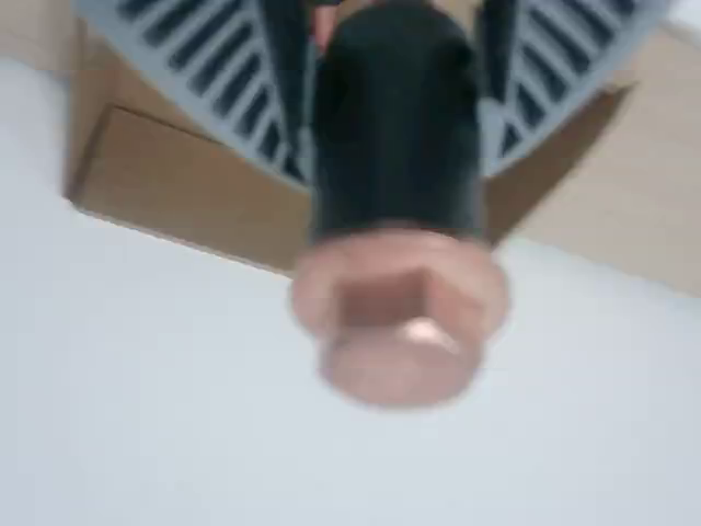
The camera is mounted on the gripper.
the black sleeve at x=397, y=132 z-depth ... 10.2 centimeters
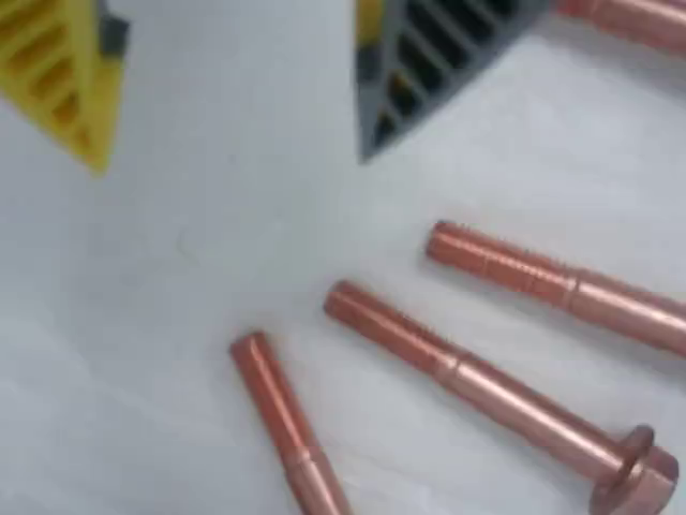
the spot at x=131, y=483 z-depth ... 18.4 centimeters
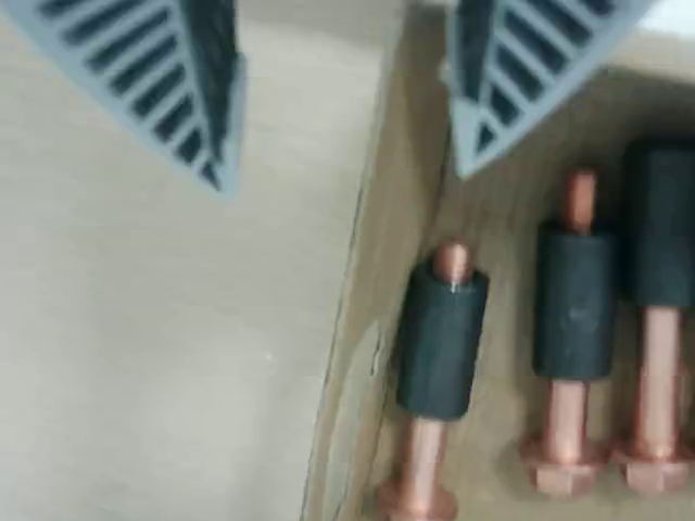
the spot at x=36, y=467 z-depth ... 19.7 centimeters
